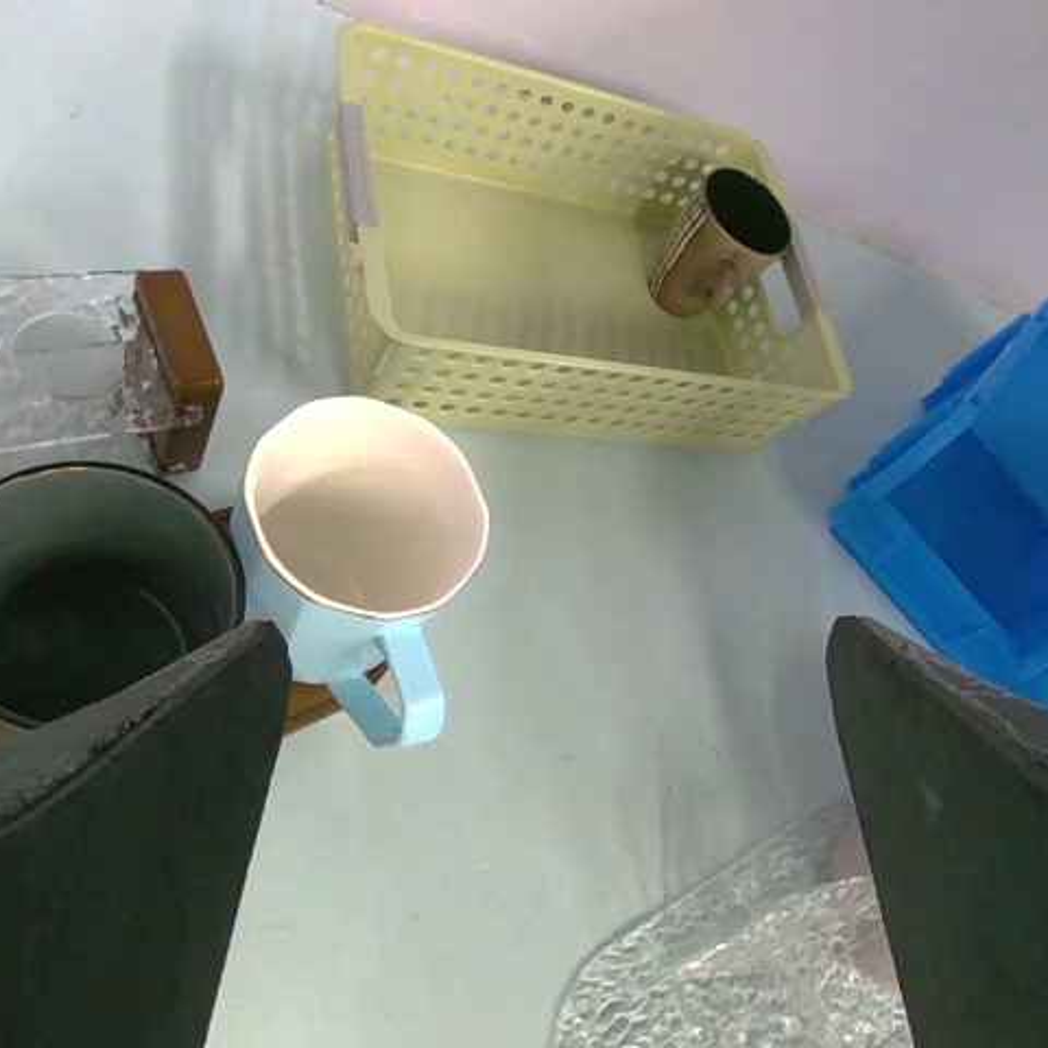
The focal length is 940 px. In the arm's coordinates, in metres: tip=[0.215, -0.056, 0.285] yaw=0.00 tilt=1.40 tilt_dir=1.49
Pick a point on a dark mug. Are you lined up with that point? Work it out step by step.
Dark mug: at (79, 584)
Going straight down, the gripper lands at: (255, 886)
Offset right in the image ≈ -0.087 m
Offset up in the image ≈ 0.095 m
Image right, in the arm's axes = (cos(yaw), sin(yaw)) = (cos(0.00), sin(0.00)) = (1.000, 0.000)
Image up, in the arm's axes = (-sin(yaw), cos(yaw)) = (0.000, 1.000)
Move = offset right · image right + offset up · image up = -0.087 · (1.000, 0.000) + 0.095 · (0.000, 1.000) = (-0.087, 0.095) m
Target = tip + move = (0.215, -0.056) + (-0.087, 0.095) = (0.128, 0.039) m
Length of the move = √((-0.087)² + 0.095²) = 0.129 m
Lined up (within 0.02 m)? 0.129 ≥ 0.02, so no
